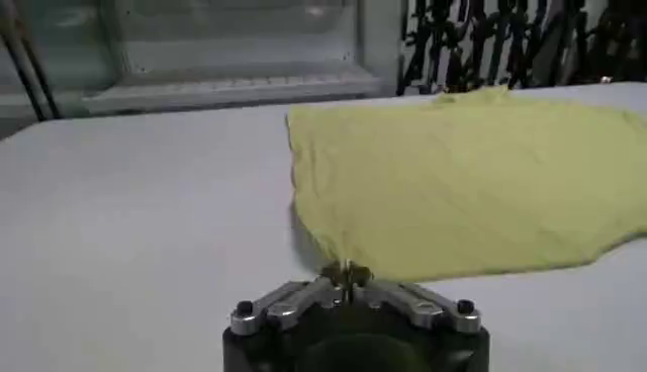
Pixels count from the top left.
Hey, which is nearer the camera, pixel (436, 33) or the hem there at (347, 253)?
the hem there at (347, 253)
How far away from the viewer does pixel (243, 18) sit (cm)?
about 118.7cm
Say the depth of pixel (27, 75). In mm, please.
about 822mm
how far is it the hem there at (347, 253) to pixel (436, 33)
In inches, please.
about 44.3in
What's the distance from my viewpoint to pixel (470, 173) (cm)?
about 36.3cm
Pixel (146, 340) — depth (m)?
about 0.193m
